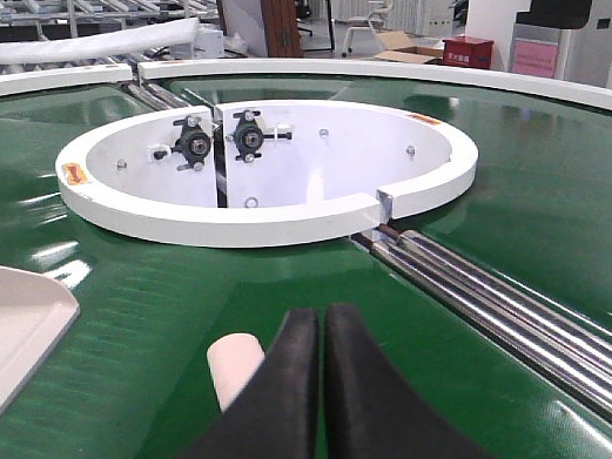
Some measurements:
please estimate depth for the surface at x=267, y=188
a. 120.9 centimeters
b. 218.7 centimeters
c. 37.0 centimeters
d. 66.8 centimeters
a
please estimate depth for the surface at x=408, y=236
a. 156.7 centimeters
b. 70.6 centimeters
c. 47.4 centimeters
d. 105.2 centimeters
b
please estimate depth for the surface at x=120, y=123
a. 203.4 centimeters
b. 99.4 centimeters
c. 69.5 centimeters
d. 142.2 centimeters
b
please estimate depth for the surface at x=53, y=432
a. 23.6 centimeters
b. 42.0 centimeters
b
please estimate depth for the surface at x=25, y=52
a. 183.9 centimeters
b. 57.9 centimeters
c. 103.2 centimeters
a
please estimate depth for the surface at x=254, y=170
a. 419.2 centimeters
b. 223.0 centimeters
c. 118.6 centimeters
c
